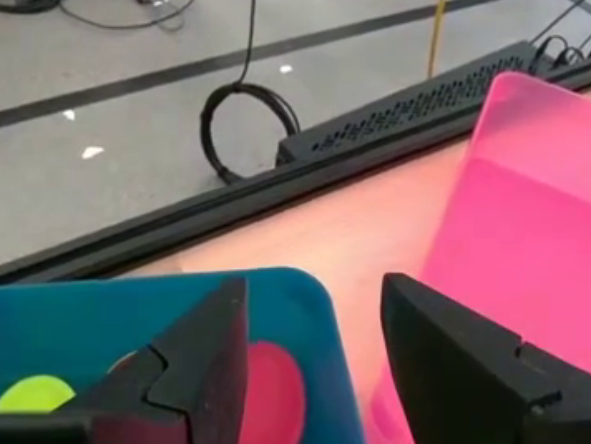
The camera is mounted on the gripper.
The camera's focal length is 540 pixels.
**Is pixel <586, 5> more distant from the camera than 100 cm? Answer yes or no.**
yes

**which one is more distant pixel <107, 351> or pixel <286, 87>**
pixel <286, 87>

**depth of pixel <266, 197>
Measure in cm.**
31.5 cm

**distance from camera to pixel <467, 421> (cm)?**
7.4 cm

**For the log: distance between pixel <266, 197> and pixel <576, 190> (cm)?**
21.9 cm

